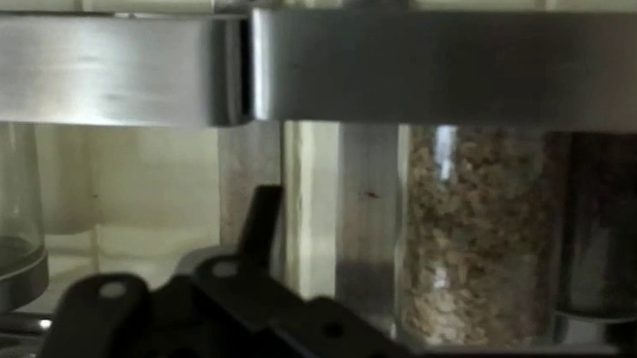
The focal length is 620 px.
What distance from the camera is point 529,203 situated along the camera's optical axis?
146 mm

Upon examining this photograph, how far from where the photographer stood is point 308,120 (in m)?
0.138

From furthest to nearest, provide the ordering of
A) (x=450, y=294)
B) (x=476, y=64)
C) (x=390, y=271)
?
(x=390, y=271) > (x=450, y=294) > (x=476, y=64)

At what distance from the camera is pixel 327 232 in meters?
0.236

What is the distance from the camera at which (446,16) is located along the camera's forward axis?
0.420 ft

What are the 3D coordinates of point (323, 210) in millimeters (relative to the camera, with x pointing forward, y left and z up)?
(234, -2, -12)

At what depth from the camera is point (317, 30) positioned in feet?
0.437

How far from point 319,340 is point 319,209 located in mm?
144

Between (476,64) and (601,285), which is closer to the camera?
(476,64)

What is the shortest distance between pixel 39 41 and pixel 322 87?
0.066 metres

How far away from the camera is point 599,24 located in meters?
0.124

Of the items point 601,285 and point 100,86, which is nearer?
point 100,86

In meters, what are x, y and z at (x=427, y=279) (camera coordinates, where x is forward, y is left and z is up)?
(0.158, -0.028, -0.025)

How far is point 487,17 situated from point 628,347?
10.3cm

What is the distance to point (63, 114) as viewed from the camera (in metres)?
0.146

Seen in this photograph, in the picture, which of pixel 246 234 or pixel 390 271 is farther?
pixel 390 271

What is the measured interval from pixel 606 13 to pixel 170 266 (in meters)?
0.186

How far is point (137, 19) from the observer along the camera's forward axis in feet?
0.450

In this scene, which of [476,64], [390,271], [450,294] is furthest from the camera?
[390,271]

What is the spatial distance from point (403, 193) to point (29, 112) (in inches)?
3.70

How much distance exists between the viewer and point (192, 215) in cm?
24.3

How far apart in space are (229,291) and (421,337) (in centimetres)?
7.1

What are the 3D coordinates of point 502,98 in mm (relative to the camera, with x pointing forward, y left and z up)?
(130, -39, 17)
